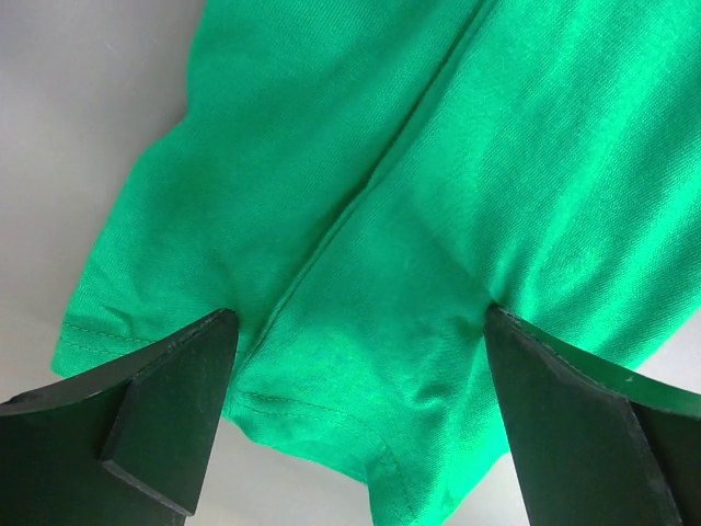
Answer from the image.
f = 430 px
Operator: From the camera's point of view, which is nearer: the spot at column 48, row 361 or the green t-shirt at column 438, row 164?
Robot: the green t-shirt at column 438, row 164
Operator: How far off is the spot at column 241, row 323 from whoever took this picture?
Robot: 6.0in
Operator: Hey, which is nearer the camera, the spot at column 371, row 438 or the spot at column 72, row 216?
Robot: the spot at column 72, row 216
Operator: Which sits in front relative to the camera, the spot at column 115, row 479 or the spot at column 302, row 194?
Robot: the spot at column 115, row 479
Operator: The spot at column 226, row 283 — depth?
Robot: 5.7in
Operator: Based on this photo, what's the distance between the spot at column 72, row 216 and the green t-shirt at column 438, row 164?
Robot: 4.8in
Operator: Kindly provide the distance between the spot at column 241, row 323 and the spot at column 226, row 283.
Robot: 0.7in
